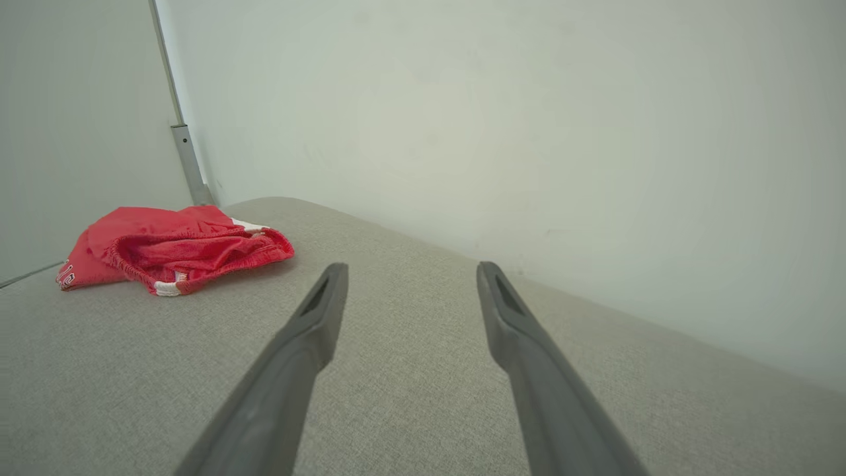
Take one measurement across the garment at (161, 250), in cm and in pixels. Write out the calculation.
Physical span ~ 22.5 cm
Edges: (68, 257), (288, 241)
Span in the image = sqrt((288 - 68)**2 + (257 - 241)**2) = 221 px
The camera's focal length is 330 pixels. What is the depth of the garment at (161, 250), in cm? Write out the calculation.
Distance from the camera = focal length * physical span / span in the image = 330 * 22.5 / 221 = 33.6 cm
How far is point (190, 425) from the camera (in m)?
0.201
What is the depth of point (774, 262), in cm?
36.8
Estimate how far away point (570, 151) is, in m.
0.449
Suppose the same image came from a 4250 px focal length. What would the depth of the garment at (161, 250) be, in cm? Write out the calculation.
Distance from the camera = focal length * physical span / span in the image = 4250 * 22.5 / 221 = 432.7 cm
